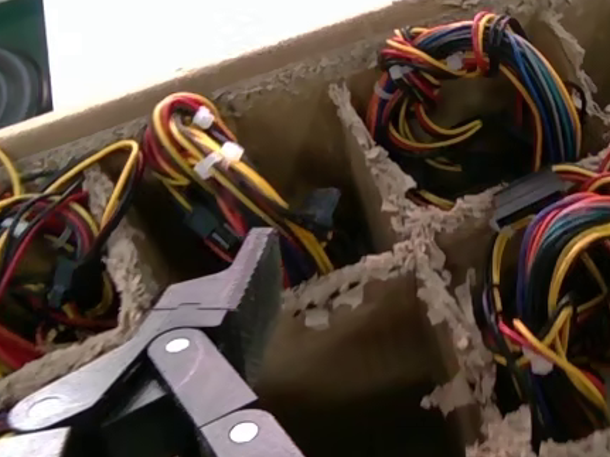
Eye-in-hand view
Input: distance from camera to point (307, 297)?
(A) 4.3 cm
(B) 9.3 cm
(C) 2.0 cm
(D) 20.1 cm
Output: (D)
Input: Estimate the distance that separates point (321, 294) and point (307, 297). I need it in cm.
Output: 0.5 cm
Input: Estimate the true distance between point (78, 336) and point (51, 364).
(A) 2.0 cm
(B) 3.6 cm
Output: (A)
